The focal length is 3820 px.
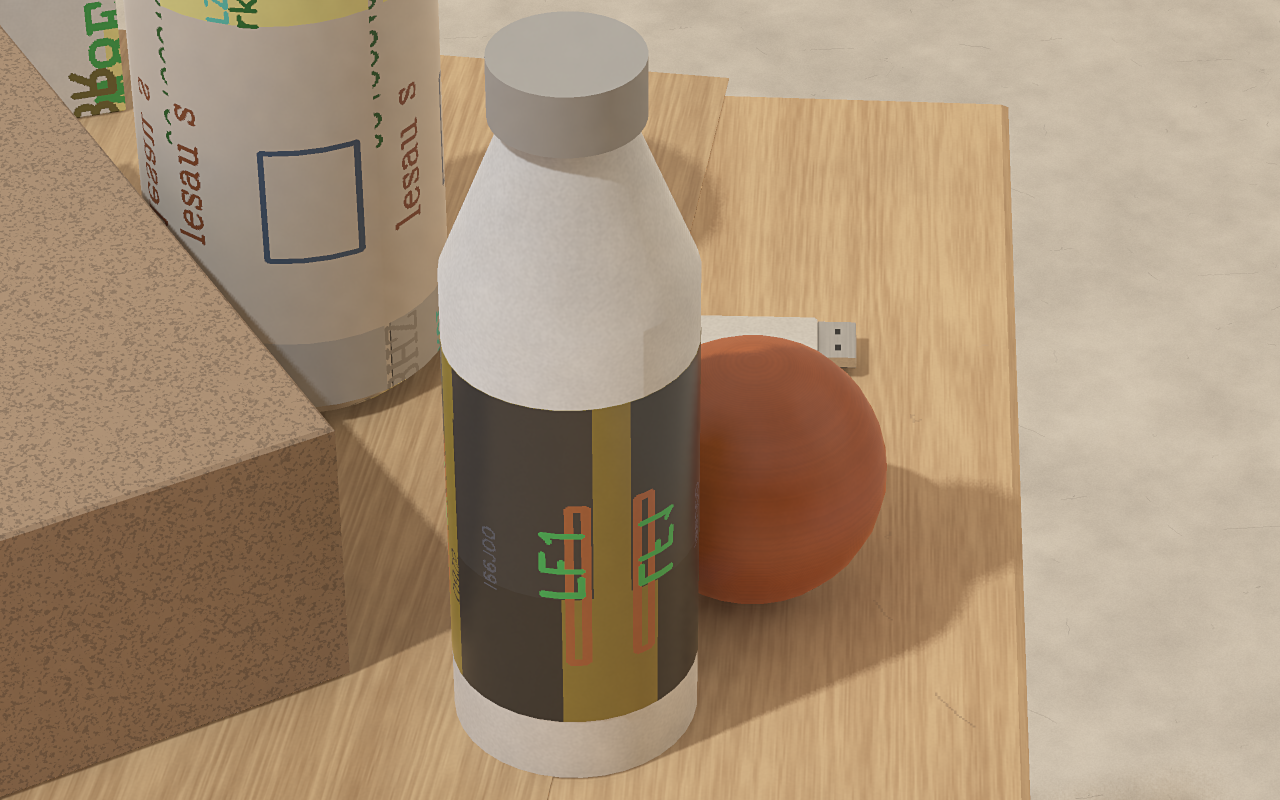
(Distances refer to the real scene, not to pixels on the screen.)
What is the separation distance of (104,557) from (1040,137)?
60.87 inches

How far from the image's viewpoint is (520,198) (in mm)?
700

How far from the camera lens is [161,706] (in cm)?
77.3

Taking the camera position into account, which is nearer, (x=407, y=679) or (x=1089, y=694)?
(x=407, y=679)

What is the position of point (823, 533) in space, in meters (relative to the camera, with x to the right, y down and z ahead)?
(0.038, 0.027, 0.784)

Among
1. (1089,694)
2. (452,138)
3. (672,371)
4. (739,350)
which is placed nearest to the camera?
(672,371)

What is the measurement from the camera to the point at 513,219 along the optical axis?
702 mm

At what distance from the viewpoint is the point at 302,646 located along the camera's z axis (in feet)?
2.571

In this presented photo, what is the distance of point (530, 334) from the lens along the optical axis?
0.705m

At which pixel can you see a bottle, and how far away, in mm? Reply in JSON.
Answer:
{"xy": [571, 414], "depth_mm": 715}

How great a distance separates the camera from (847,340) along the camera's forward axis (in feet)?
2.886

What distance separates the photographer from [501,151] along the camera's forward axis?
70.3 cm

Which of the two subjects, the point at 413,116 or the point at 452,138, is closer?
the point at 413,116

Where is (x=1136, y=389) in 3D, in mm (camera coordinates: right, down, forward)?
(266, -6, 2042)

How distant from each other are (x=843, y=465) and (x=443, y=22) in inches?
62.61

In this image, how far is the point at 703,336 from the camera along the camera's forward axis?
0.879 meters

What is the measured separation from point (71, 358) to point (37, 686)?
69mm

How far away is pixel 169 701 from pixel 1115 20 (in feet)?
5.405
